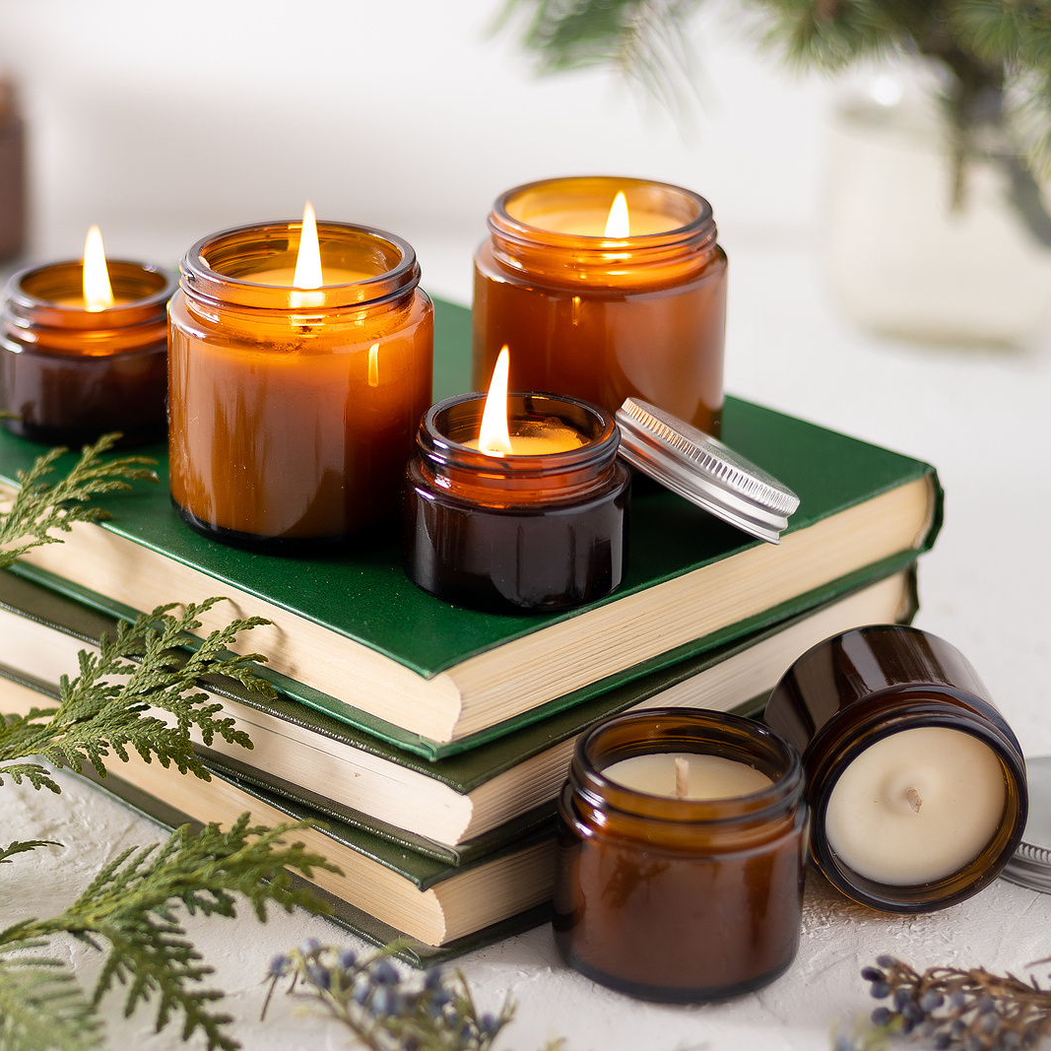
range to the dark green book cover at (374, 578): 20 in
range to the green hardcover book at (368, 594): 20 in
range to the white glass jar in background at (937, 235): 31 in
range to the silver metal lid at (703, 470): 20 in
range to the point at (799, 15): 28 in
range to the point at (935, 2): 29 in
